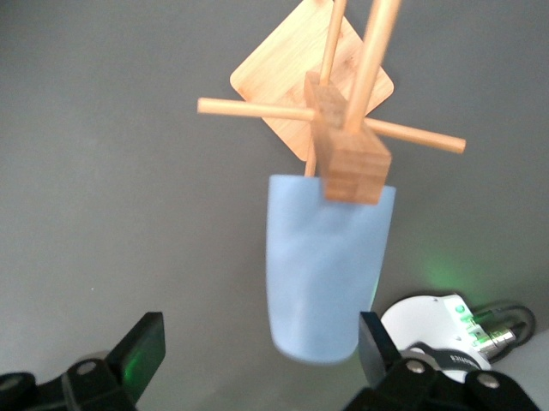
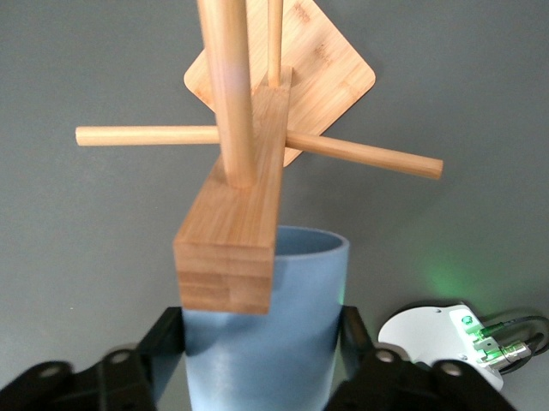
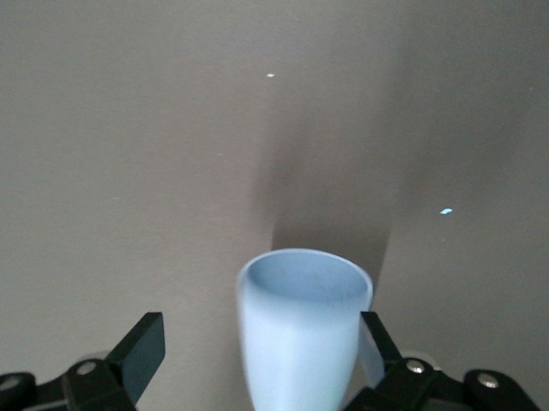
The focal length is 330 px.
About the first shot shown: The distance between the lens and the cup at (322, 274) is 198 mm.
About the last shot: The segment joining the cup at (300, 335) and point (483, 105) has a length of 197 mm.
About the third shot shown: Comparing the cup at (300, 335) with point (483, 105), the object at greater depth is point (483, 105).
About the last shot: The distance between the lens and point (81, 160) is 244 mm.
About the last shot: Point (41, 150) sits 245 mm from the camera.
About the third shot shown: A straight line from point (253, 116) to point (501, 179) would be 180 mm long.
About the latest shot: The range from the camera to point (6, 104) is 242 mm.
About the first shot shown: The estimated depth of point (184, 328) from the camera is 664 mm.
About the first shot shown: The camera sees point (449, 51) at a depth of 422 mm.
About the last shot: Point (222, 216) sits 245 mm from the camera.
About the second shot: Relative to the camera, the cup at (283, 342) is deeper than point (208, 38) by 51 mm.
